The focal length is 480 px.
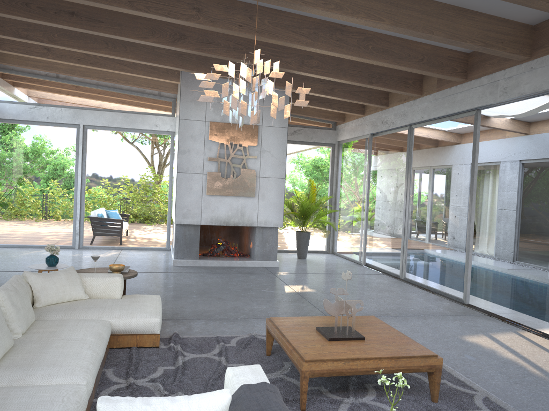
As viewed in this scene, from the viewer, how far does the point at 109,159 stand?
34.1 feet

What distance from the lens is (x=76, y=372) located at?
2.90 metres

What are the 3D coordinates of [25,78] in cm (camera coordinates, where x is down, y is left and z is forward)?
(-265, 520, 993)

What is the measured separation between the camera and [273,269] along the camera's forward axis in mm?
8858

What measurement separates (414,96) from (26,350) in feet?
22.1

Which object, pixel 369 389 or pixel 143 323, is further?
pixel 143 323

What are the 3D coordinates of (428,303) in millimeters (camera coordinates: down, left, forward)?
(1369, -2150, 6654)

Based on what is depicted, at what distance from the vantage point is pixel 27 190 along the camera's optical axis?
1004cm

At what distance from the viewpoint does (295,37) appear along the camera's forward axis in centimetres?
602

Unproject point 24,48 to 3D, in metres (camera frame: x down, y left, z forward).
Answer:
(-2.78, 4.41, 8.40)

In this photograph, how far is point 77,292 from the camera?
4.56 m

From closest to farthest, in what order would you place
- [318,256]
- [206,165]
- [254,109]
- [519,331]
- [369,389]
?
[254,109] < [369,389] < [519,331] < [206,165] < [318,256]

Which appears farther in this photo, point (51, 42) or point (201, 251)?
point (201, 251)

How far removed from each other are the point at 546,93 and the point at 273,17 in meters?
3.34

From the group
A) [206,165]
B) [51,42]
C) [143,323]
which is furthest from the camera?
[206,165]

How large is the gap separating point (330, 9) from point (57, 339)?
3.95 meters

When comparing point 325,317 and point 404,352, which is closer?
point 404,352

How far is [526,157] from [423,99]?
503cm

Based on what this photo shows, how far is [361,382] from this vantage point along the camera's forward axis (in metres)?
3.69

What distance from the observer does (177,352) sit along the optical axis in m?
4.12

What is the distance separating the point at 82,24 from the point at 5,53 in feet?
12.7

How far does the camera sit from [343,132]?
11089 millimetres

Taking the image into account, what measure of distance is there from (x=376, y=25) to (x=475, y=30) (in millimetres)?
1167
